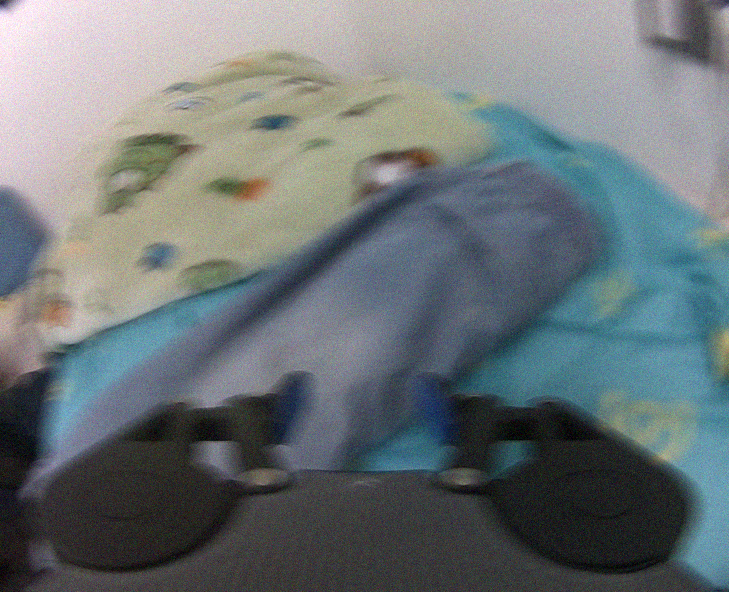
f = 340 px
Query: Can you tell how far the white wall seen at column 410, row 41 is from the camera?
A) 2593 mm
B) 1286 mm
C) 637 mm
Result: C
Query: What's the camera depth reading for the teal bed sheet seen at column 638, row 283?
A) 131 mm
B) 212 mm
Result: B
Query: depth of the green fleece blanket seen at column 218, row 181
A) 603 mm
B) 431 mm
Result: B
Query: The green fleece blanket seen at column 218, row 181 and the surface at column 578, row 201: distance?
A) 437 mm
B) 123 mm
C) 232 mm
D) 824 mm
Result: A
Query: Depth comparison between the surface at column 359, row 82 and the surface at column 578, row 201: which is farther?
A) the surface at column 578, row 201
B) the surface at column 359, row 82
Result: B
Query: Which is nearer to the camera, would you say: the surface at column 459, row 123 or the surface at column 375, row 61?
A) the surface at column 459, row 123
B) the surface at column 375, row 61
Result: A
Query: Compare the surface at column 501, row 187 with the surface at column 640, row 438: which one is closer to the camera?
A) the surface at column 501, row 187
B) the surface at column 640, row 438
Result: B
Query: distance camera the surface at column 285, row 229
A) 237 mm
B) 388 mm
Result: B
